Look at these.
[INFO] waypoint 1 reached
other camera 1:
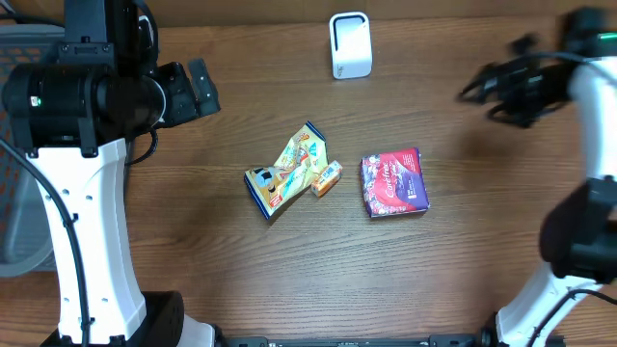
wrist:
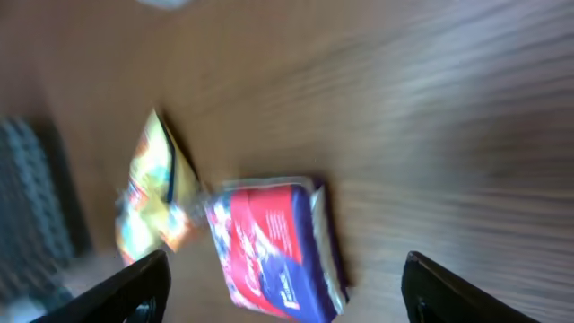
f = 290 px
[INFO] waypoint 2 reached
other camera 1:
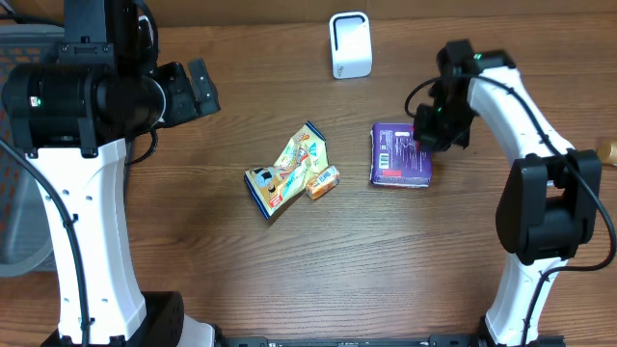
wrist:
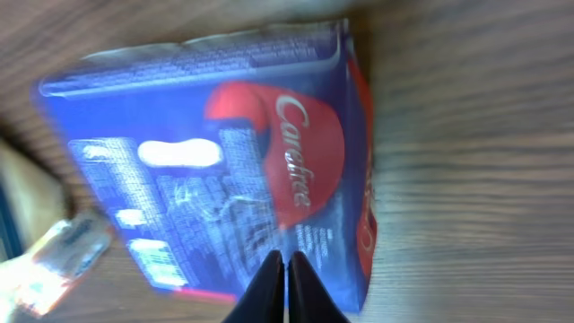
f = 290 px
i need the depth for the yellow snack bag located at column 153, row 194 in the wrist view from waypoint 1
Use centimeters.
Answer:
35.4 cm or so.
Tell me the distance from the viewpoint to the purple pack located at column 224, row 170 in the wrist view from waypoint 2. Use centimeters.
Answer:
10.2 cm.
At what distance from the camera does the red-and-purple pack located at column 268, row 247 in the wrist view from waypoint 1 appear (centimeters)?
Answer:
It's about 25.0 cm away.
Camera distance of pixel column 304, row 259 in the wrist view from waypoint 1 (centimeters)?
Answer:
Pixel column 304, row 259 in the wrist view from waypoint 1 sits about 23.7 cm away.
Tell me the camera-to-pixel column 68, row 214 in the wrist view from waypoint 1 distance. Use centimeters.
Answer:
The depth is 63.2 cm.
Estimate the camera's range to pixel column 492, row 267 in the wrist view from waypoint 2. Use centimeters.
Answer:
About 16.5 cm from the camera.
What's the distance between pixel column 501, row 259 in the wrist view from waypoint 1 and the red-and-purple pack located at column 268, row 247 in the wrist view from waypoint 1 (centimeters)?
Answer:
They're about 17.3 cm apart.
